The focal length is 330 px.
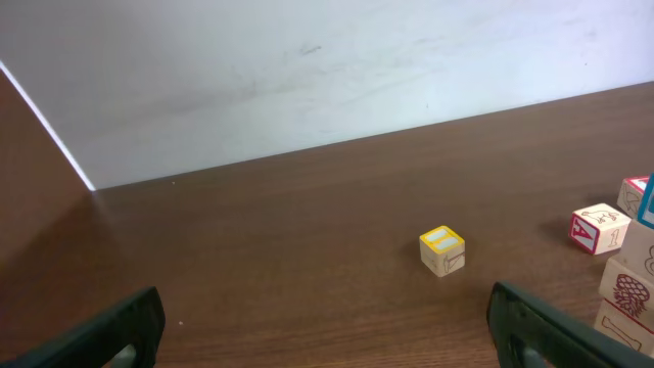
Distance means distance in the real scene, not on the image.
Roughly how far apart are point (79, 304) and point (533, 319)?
1.552 feet

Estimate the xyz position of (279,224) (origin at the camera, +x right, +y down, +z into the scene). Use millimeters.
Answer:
(-64, 52, 436)

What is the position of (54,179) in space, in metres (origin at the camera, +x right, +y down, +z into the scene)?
(-0.518, -0.011, 0.621)

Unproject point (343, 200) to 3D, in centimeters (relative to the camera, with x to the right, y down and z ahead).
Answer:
(2.1, 2.1, 45.1)

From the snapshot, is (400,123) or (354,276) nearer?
(354,276)

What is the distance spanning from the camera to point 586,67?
21.93 inches

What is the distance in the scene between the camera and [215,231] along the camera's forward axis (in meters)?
0.455

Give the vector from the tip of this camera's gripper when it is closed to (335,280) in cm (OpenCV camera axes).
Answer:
(0.8, 6.2, 23.6)

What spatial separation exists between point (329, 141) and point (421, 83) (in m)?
0.194

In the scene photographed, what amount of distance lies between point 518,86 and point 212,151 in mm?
575

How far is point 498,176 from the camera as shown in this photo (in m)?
0.422

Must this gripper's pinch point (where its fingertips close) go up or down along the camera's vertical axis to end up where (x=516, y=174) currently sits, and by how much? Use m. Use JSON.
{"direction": "up", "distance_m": 0.047}

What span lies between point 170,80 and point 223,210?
26.4 cm

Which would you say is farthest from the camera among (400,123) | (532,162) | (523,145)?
(400,123)

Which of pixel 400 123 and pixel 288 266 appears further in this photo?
pixel 400 123

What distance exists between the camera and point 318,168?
0.555 metres

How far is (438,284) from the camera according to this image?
0.300 meters

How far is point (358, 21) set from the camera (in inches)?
20.78

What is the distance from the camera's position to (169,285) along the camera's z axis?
0.379m

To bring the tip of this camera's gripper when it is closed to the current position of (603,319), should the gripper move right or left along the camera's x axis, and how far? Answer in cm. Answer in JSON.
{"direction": "right", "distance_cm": 16.3}

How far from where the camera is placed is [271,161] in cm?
62.5

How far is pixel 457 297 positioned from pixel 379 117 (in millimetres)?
392

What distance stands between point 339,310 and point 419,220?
0.146m

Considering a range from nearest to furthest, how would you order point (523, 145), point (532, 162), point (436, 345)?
point (436, 345)
point (532, 162)
point (523, 145)

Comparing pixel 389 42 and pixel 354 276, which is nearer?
pixel 354 276

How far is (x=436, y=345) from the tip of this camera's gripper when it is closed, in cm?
19.9

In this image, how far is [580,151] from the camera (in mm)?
429
